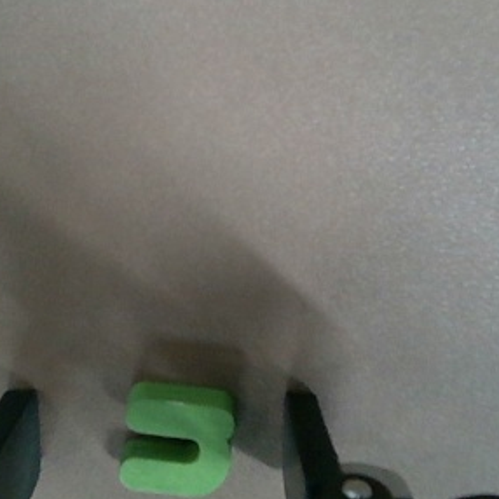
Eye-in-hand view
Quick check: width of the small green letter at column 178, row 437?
I'd estimate 2.3 cm.

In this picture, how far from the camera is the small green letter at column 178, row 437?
14.6 cm.

